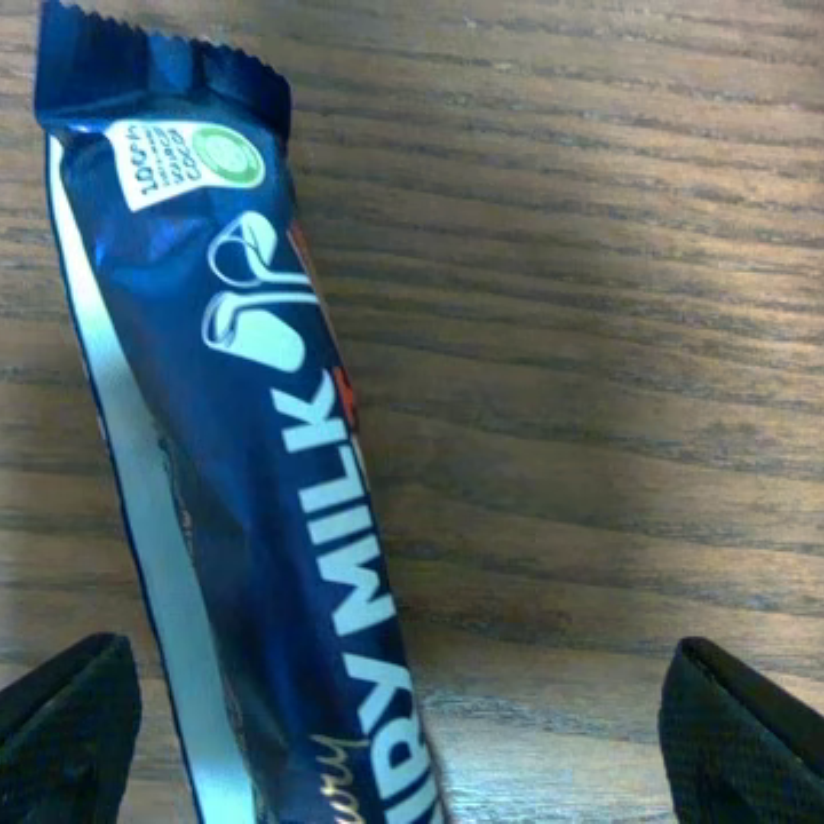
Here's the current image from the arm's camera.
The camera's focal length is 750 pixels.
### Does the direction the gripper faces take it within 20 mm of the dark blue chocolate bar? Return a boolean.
False

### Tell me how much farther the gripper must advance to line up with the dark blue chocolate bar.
10 mm

